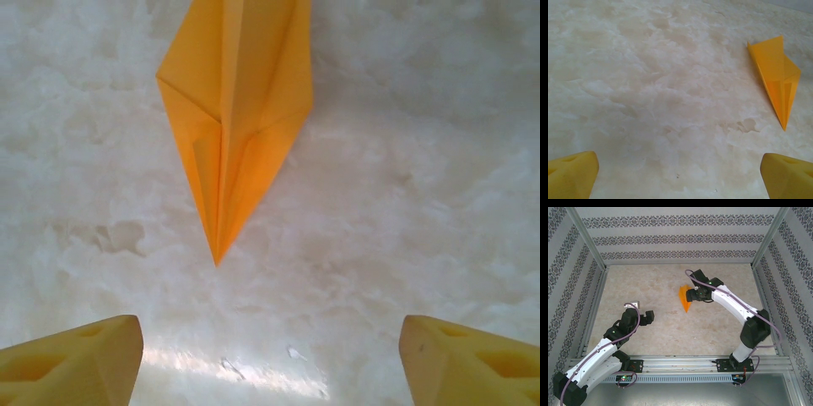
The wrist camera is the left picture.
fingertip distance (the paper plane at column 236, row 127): 15.7 centimeters
